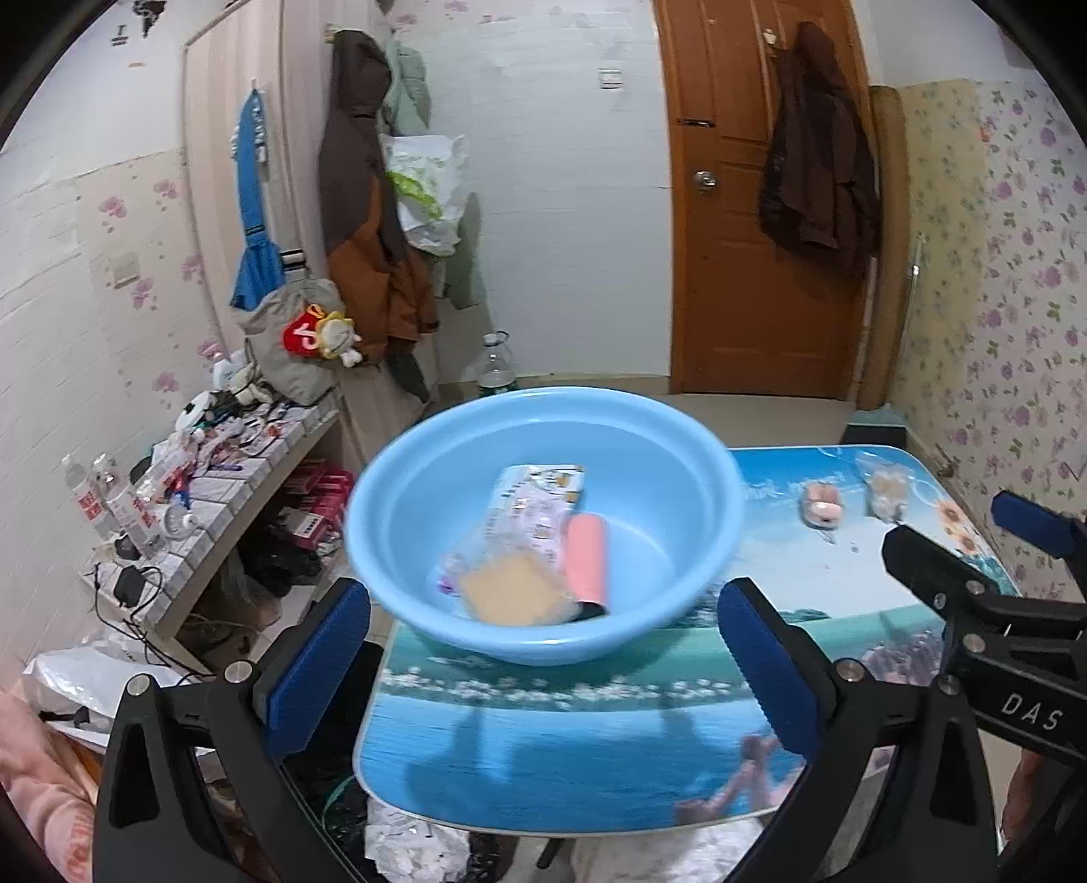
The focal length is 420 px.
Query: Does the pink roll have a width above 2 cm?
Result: yep
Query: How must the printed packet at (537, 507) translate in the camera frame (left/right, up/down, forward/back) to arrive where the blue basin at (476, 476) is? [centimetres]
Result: left: 5.5 cm, up: 2.3 cm, forward: 3.7 cm
